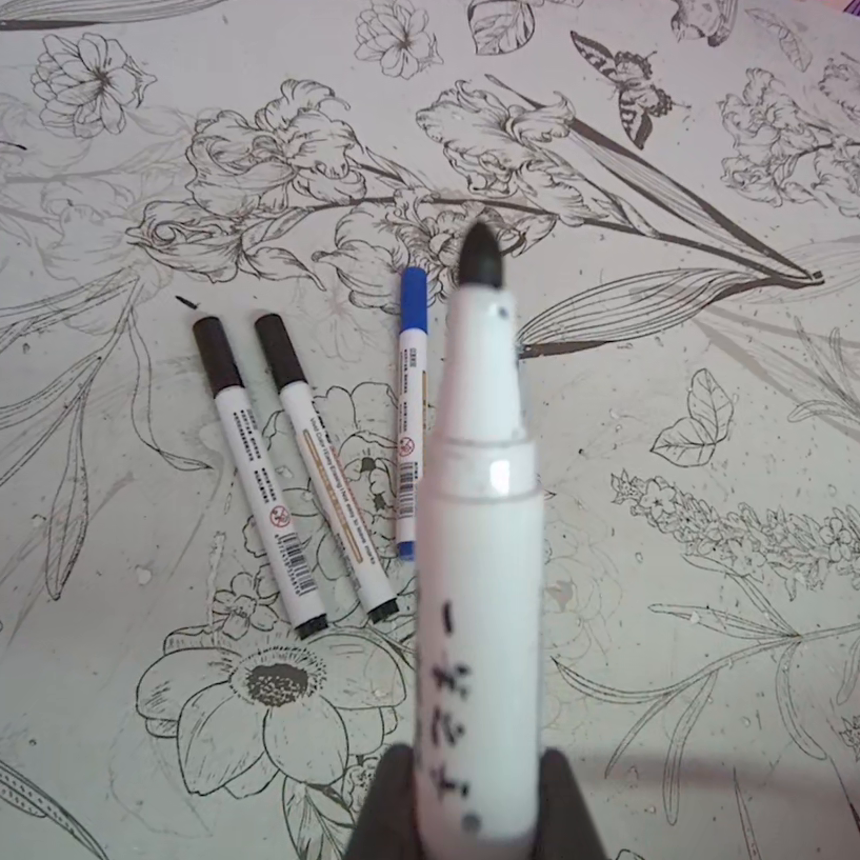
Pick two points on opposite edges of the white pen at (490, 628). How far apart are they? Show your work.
True size ≈ 1.2 cm
Opposite edges: (417, 627), (539, 629)
Size in the image = sqrt((539 - 417)^2 + (629 - 627)^2) = 122 px
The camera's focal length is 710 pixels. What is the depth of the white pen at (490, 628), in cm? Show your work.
Distance = focal length * true size / size in the image = 710 * 1.2 / 122 = 7.0 cm
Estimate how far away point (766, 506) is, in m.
0.378
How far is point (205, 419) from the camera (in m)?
0.309
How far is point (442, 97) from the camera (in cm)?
42.9
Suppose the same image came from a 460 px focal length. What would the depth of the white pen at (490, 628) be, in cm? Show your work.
Distance = focal length * true size / size in the image = 460 * 1.2 / 122 = 4.5 cm
